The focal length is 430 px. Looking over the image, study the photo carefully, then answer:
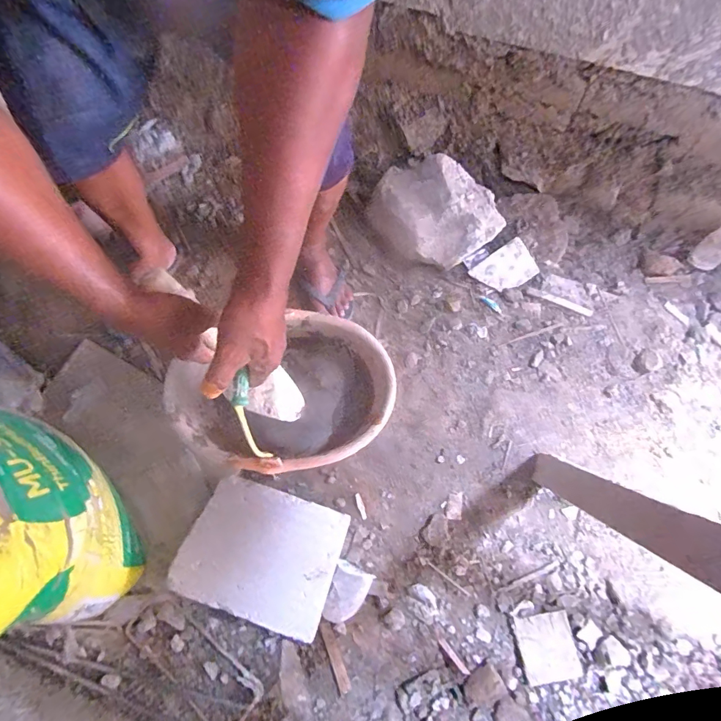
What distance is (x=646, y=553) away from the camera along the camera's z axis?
2.720 feet

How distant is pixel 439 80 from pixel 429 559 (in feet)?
3.435

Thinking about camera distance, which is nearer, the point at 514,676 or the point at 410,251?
the point at 514,676

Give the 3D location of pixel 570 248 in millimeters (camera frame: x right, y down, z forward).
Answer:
(522, -278, 1062)

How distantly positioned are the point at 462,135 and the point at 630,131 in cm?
37.6

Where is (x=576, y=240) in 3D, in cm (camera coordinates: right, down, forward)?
(53.3, -29.6, 105.7)

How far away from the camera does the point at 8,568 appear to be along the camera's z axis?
0.475 m

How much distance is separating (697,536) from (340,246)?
2.953 ft

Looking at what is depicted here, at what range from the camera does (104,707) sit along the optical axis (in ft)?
2.234

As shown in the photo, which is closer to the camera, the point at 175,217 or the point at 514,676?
the point at 514,676

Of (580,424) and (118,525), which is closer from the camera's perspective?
(118,525)

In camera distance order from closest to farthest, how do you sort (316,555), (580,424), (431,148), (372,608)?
(316,555) < (372,608) < (580,424) < (431,148)

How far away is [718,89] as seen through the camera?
850 millimetres

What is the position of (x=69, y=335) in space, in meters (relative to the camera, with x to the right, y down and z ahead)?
(-0.643, -0.056, 0.949)

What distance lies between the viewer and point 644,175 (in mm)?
1004

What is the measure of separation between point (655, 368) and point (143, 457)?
111.9 cm

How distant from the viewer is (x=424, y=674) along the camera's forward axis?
2.554ft

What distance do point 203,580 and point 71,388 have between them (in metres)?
0.488

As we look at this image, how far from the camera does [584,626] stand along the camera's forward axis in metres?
0.806

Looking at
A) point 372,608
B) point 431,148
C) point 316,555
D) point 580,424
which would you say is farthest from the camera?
point 431,148

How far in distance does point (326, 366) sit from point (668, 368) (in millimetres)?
806

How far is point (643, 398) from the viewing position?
96.1 cm

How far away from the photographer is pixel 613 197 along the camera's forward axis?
1.024 metres
